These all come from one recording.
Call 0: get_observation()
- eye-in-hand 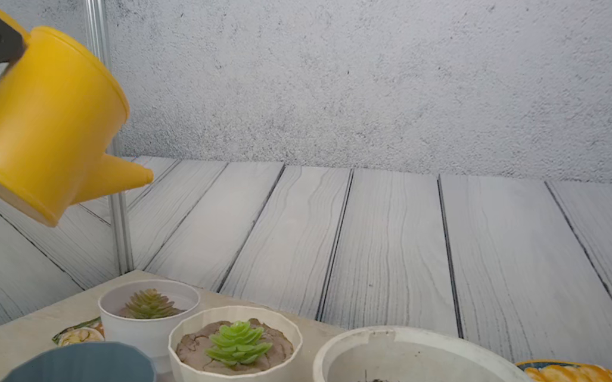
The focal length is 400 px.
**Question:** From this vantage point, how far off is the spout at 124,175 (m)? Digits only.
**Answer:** 0.348

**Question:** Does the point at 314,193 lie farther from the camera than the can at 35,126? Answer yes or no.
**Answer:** yes

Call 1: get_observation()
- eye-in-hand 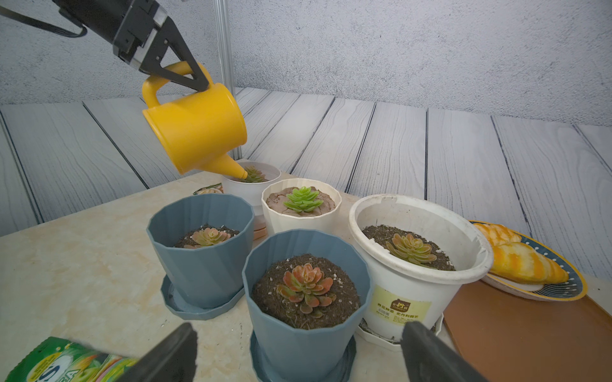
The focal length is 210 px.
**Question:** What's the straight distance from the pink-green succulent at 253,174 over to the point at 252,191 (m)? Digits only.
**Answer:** 0.053

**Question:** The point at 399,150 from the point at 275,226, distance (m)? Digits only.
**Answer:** 0.408

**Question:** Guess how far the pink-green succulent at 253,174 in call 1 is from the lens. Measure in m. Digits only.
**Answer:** 0.456

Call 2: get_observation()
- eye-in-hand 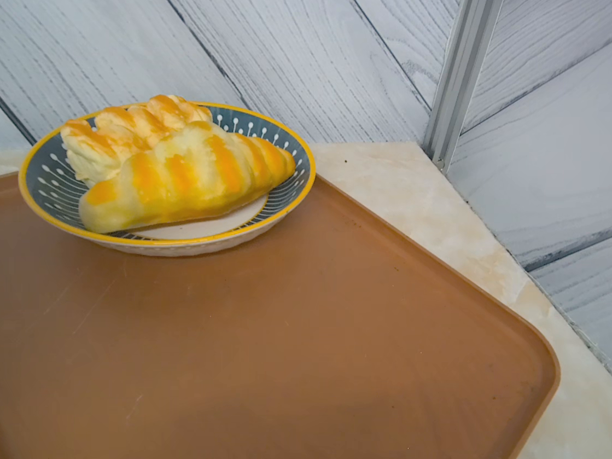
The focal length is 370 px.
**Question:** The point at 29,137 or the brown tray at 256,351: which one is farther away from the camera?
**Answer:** point at 29,137

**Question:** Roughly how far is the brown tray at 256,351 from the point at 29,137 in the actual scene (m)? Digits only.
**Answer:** 0.313

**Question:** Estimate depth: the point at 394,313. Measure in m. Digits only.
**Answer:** 0.240

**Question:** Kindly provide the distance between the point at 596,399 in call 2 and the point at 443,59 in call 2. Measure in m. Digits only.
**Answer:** 0.341

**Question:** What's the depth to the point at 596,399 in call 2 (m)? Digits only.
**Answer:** 0.199

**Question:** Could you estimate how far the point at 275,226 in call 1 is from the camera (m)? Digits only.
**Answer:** 0.332

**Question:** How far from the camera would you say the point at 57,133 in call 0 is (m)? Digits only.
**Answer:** 0.276

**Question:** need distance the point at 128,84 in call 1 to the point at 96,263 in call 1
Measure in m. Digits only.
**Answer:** 0.470

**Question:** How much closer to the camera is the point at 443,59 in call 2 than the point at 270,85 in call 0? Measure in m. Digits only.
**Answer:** 0.325

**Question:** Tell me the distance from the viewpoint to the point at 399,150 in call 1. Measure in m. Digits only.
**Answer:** 0.560

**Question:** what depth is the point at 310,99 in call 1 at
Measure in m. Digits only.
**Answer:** 0.674

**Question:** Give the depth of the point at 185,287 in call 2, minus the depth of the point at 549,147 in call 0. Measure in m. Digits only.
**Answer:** -0.324

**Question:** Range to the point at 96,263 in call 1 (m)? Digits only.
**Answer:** 0.378

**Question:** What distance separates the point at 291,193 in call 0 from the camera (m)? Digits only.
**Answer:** 0.722

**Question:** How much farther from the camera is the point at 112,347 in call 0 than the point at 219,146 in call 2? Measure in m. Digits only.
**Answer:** 0.085

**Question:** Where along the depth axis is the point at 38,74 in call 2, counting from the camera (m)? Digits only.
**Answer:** 0.360

